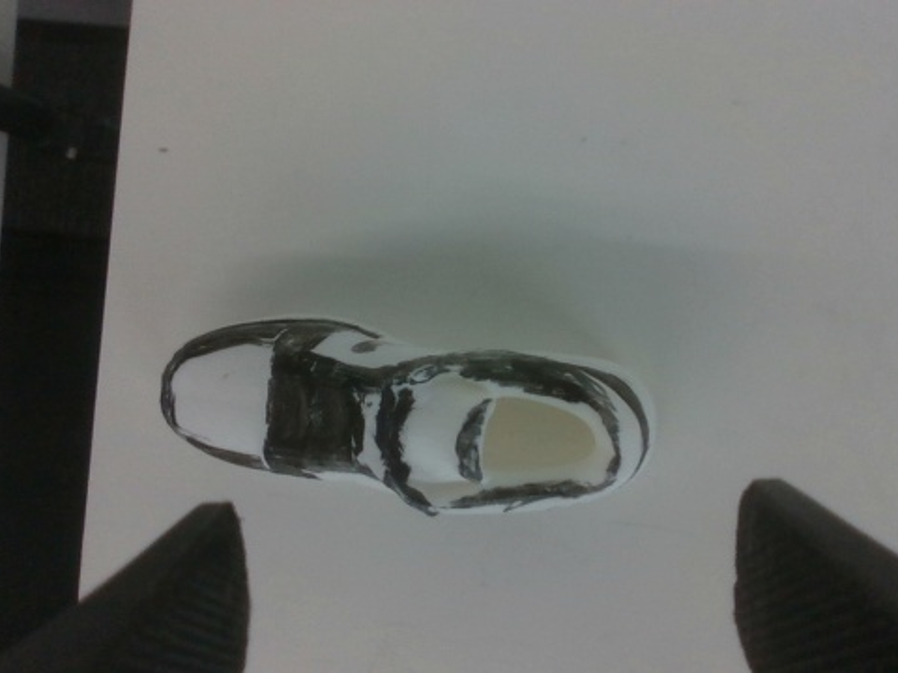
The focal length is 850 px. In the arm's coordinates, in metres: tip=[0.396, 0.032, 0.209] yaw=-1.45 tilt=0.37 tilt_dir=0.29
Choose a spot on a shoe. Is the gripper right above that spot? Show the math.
Shoe: at (489, 430)
Where the gripper would land: (517, 445)
Error right in the image ≈ -0.008 m
Error up in the image ≈ 0.005 m
Image right, in the arm's axes = (cos(yaw), sin(yaw)) = (cos(-1.45), sin(-1.45)) = (0.121, -0.993)
Image up, in the arm's axes = (-sin(yaw), cos(yaw)) = (0.993, 0.121)
Move = error right × image right + error up × image up = -0.008 × (0.121, -0.993) + 0.005 × (0.993, 0.121) = (0.004, 0.009) m
Target = tip + move = (0.396, 0.032) + (0.004, 0.009) = (0.400, 0.041) m
Length of the move = √(0.004² + 0.009²) = 0.010 m
Lined up (within 0.02 m)? 0.010 < 0.02, so yes
